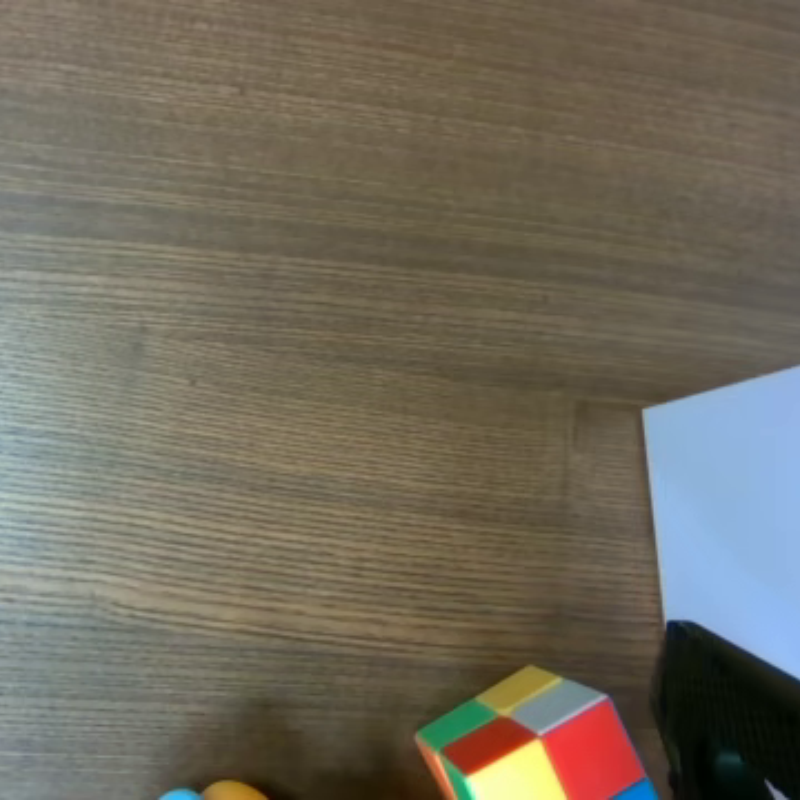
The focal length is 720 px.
In the approach direction, what's the distance between the fingertips and the cube in centimetres? Round it. Write numbers in words. -> seven centimetres
In this wrist-cam shot, is the cube right of the fingers? (yes/no) -> yes
The cube: does the gripper go up or down in its camera picture to point straight at it? -> down
